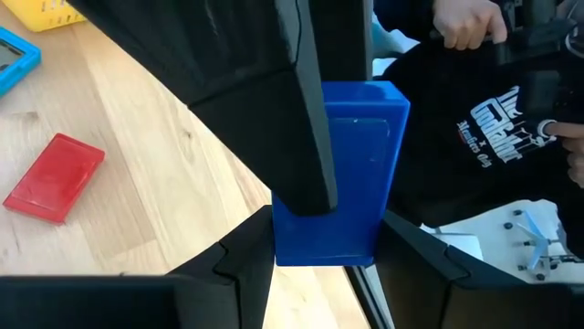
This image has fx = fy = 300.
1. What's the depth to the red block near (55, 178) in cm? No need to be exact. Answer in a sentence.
It's about 21 centimetres away.
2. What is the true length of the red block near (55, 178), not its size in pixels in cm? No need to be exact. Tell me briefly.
Estimated 6 centimetres.
